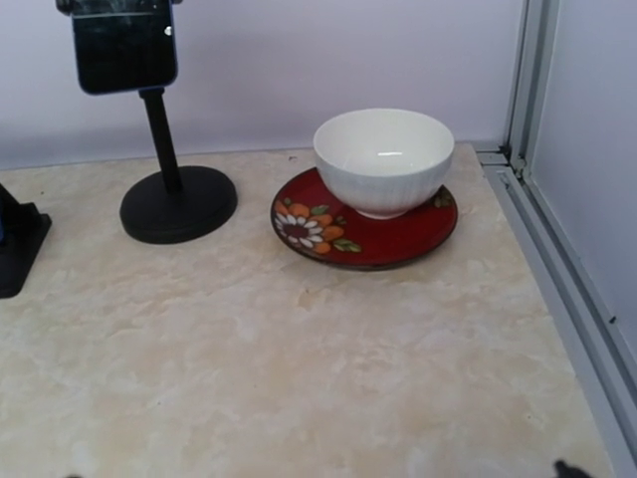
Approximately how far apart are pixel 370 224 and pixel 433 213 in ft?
0.181

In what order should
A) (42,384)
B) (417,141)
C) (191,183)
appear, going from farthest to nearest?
(191,183)
(417,141)
(42,384)

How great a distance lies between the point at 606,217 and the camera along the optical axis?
15.96 inches

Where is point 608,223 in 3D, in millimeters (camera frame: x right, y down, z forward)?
(255, -14, 402)

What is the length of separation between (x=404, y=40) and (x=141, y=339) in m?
0.396

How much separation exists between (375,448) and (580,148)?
0.346 metres

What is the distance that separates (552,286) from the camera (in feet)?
1.286

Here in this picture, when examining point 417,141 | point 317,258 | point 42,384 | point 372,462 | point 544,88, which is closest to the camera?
point 372,462

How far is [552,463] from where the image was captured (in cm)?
26.0

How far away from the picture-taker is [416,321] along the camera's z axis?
1.161 feet

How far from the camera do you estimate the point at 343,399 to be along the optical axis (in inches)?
12.04

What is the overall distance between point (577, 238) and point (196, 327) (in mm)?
363

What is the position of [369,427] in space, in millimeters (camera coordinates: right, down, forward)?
(33, 111, 289)

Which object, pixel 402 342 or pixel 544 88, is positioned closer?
pixel 402 342

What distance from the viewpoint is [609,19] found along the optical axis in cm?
37.1

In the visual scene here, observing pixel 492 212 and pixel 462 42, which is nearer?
pixel 492 212

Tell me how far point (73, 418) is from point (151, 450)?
0.063m

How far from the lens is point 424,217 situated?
43.0 cm

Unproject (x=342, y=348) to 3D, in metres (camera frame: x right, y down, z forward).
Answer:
(0.020, 0.073, 0.339)

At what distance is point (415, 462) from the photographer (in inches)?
10.59

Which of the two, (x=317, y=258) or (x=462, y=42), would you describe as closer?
(x=317, y=258)

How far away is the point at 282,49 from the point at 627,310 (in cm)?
41.6

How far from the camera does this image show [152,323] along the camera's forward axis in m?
0.365
